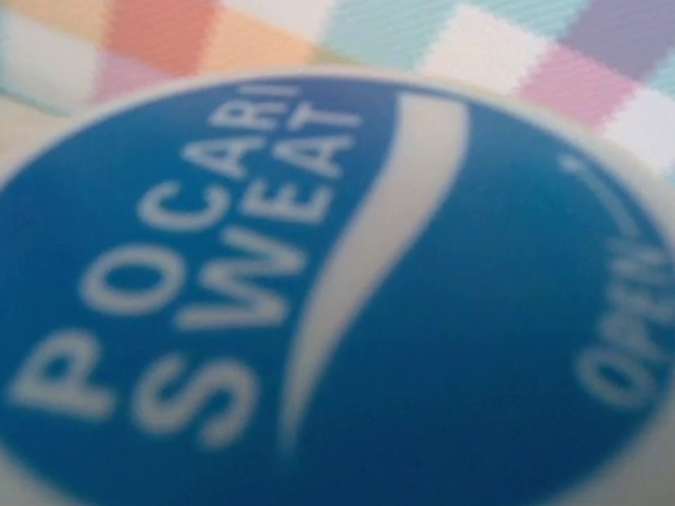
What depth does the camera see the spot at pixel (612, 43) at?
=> Depth: 20.9 in.
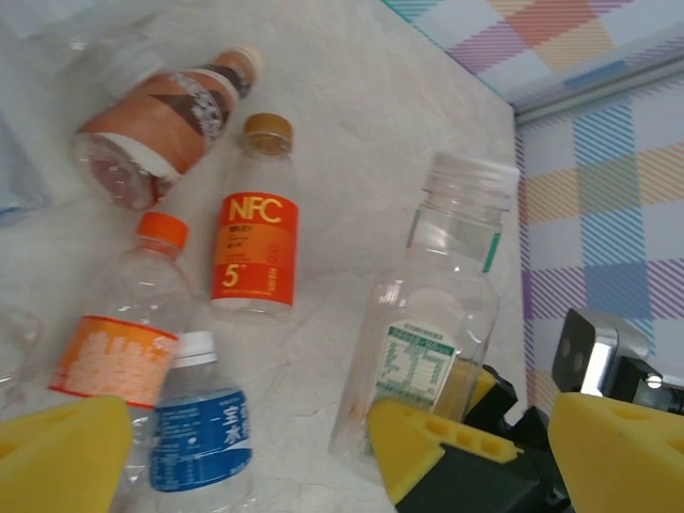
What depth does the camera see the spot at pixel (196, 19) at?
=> Depth: 13.0 in.
